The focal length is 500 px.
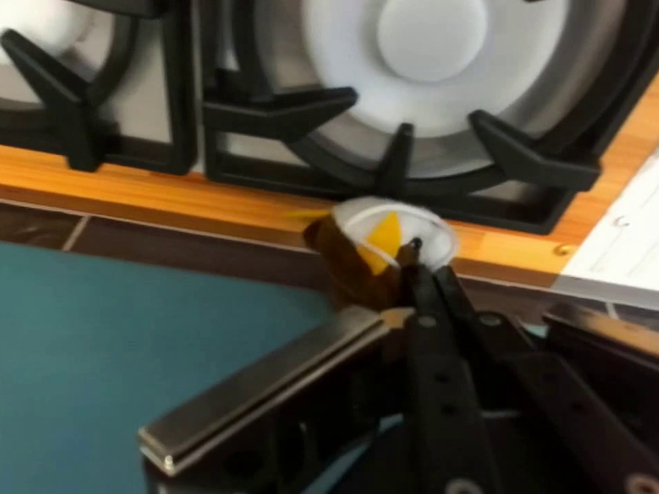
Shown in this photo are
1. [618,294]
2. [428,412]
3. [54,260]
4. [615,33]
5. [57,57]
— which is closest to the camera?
[428,412]

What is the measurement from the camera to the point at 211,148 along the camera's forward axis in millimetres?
177

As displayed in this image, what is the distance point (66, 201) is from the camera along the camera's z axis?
0.232 meters

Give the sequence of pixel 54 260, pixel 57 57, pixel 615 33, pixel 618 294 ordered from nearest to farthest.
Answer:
1. pixel 615 33
2. pixel 57 57
3. pixel 54 260
4. pixel 618 294

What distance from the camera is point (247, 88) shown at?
155mm

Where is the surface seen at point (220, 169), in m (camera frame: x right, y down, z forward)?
(-0.039, -0.028, 0.182)

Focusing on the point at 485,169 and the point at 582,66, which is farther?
the point at 485,169

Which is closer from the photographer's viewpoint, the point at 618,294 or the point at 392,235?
the point at 392,235

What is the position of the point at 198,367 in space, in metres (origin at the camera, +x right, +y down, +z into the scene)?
(-0.043, 0.040, 0.167)

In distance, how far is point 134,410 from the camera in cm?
15.4

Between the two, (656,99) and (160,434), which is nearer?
(160,434)

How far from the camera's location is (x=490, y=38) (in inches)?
5.63

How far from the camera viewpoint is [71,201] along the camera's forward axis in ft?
0.758

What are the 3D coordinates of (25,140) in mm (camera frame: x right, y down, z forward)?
(-103, -36, 176)

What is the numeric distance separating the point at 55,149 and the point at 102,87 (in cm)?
3.4

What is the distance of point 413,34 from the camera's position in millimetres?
143

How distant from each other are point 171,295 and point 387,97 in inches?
4.09

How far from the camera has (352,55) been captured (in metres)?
0.150

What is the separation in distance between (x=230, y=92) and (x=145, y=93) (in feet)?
0.106

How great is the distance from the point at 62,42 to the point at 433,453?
154mm

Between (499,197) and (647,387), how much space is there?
0.099 meters

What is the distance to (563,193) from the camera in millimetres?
177

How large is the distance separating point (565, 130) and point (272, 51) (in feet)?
0.312
